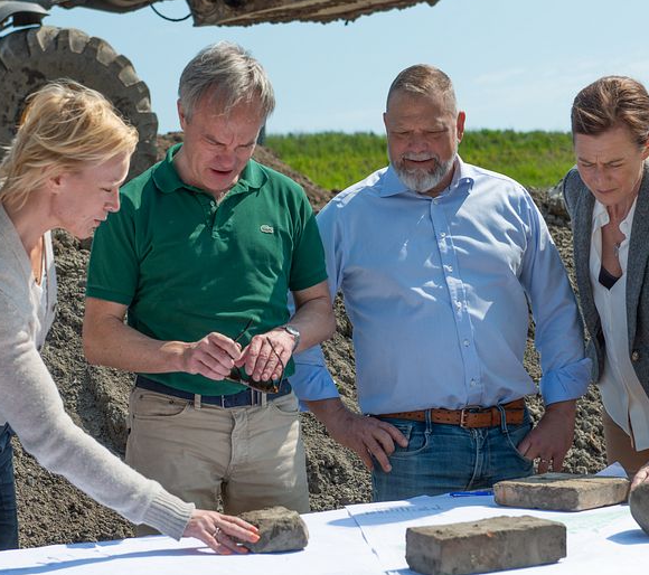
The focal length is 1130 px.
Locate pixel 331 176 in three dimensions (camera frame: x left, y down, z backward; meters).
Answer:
(-0.09, -1.45, -14.71)

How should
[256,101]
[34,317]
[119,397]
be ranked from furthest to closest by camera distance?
[119,397] → [256,101] → [34,317]

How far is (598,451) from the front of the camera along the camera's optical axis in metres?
5.59

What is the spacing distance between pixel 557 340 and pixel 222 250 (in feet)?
3.84

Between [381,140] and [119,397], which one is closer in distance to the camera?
[119,397]

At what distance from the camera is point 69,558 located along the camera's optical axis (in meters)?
2.40

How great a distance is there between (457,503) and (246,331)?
69cm

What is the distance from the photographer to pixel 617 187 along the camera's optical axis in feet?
10.0

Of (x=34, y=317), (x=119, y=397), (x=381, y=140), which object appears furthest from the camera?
(x=381, y=140)

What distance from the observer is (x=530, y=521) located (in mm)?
2387

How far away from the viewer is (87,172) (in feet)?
7.82

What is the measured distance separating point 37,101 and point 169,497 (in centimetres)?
88

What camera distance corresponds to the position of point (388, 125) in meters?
3.26

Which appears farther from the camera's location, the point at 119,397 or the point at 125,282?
the point at 119,397

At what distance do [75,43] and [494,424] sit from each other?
5940 mm

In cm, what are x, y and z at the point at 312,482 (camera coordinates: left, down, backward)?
(6, 91, -529)

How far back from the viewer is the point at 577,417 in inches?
226

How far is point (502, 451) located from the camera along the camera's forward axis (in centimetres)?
324

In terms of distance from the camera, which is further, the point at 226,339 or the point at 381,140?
the point at 381,140

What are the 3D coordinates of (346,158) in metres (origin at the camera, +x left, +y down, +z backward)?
(-0.34, -1.99, -17.37)

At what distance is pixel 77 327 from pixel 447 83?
10.3 feet

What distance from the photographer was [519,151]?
18.0m

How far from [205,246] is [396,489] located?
0.90 metres
